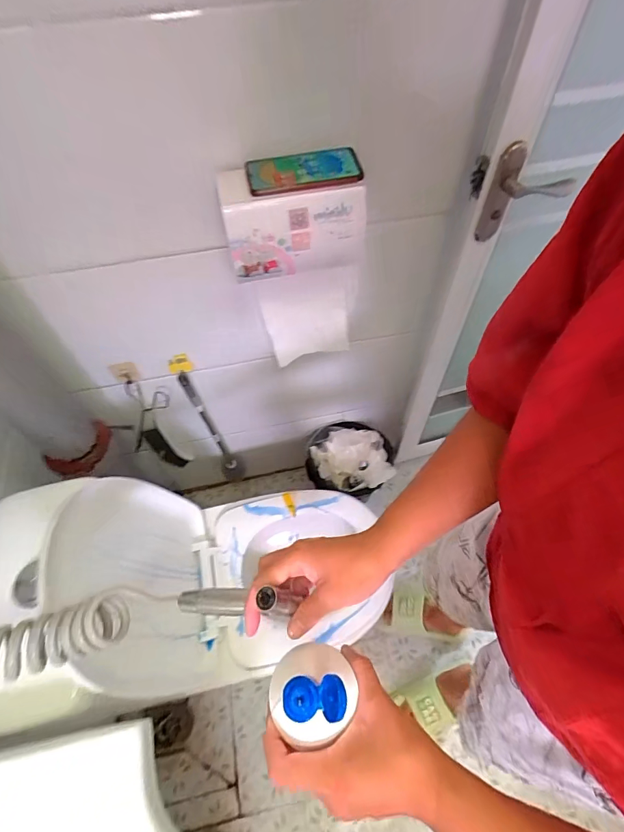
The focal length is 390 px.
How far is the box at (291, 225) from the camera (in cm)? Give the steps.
Edge pixels: (223, 225), (366, 225)
Real size ≈ 22.5 cm
Size in pixels = 366 − 223 = 143 px
Depth = focal length × real size / size in pixels = 390 × 22.5 / 143 = 61.4 cm
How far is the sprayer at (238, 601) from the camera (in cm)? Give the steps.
Edge pixels: (177, 601), (299, 601)
Real size ≈ 11.4 cm
Size in pixels = 299 − 177 = 122 px
Depth = focal length × real size / size in pixels = 390 × 11.4 / 122 = 36.4 cm
